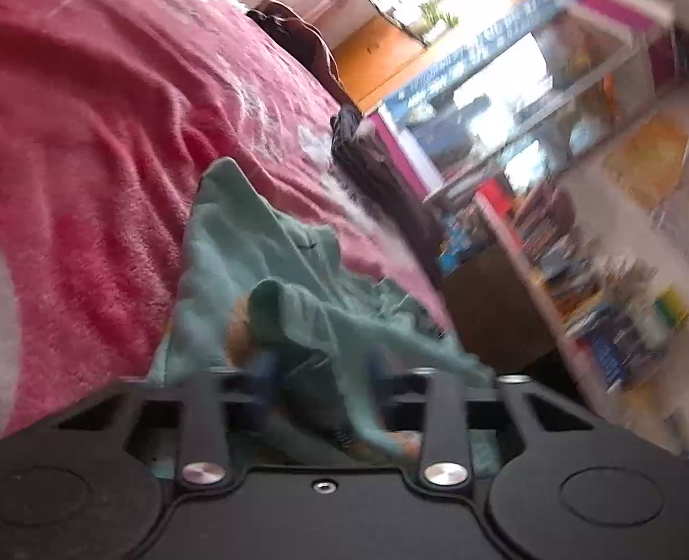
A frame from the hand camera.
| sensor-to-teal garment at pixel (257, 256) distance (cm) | 20.6 |
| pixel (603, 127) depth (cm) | 160.8 |
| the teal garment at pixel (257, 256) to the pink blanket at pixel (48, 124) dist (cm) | 13.4 |
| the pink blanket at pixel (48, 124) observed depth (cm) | 15.7 |
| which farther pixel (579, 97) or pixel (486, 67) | pixel (486, 67) |
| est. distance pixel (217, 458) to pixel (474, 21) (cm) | 298.2 |
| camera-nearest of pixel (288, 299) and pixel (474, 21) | pixel (288, 299) |
